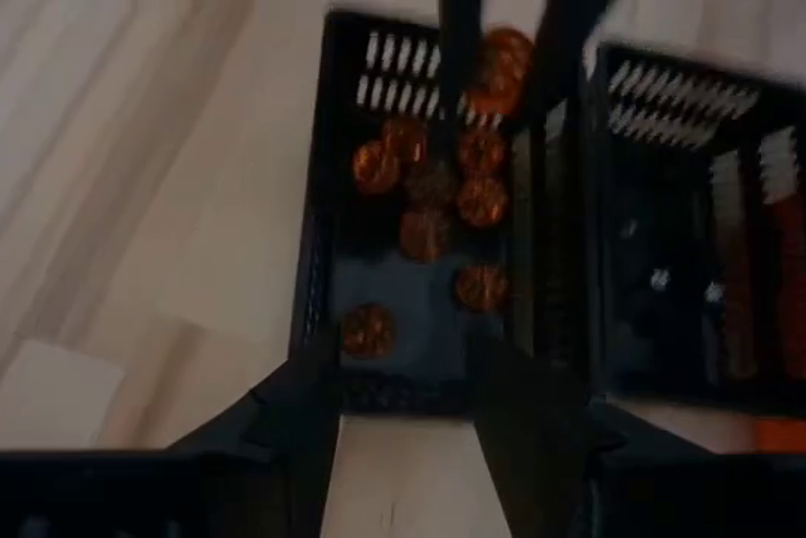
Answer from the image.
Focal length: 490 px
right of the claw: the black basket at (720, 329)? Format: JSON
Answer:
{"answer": true}
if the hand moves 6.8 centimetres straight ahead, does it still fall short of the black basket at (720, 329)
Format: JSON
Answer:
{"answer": true}
